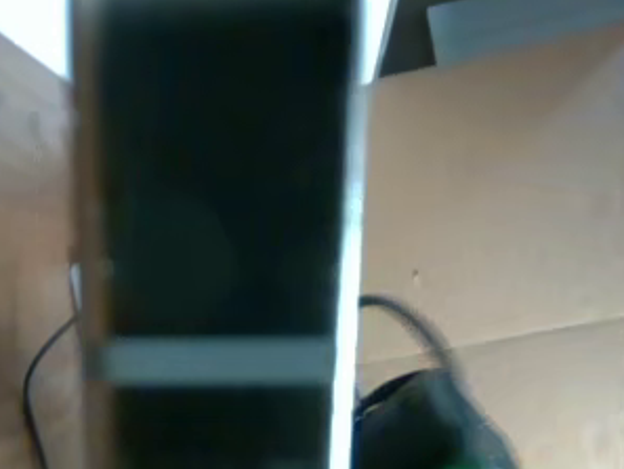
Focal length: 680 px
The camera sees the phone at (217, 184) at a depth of 4.5 centimeters.
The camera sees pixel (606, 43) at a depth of 104.7 centimeters.
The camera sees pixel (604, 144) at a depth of 103.4 centimeters.
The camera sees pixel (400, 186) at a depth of 104.6 centimeters.
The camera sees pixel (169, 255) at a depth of 4.6 centimeters.
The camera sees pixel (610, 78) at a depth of 104.2 centimeters.
